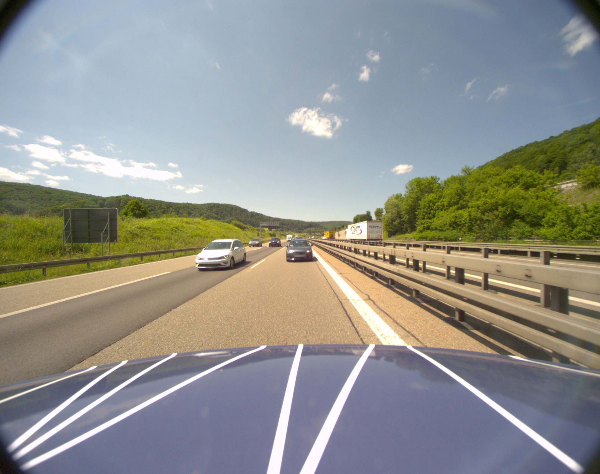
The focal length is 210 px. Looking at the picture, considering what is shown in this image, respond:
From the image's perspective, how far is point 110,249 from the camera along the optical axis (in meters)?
16.9

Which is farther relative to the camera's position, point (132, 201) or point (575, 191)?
point (132, 201)

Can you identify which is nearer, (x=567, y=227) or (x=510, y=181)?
(x=567, y=227)

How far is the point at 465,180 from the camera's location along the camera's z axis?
39646mm

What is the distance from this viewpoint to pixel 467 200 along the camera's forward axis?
3739 cm

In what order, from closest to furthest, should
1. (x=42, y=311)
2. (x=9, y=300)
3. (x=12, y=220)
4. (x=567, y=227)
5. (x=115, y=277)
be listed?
(x=42, y=311)
(x=9, y=300)
(x=115, y=277)
(x=12, y=220)
(x=567, y=227)

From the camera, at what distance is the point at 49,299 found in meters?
6.49

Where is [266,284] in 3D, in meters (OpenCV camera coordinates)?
(-1.24, 1.63, 7.57)

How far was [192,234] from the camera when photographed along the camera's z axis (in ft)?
107

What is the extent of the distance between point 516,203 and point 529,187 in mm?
6445

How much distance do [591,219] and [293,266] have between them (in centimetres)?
2468

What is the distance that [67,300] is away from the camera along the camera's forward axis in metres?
6.26

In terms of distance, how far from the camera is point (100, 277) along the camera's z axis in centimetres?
1036

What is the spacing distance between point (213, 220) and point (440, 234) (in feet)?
181

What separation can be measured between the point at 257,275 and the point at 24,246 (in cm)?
1481

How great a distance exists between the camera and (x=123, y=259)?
14.1 m

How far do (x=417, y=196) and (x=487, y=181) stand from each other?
37.1 feet

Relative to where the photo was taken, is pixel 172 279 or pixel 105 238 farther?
pixel 105 238

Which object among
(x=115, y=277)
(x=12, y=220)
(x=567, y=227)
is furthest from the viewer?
(x=567, y=227)

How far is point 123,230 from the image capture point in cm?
2135

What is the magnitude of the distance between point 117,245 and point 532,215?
39.4 meters

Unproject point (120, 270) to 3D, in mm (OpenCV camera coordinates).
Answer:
(-11002, 1878, 12803)

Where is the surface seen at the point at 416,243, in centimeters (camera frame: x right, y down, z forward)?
(1950, 72, 3563)
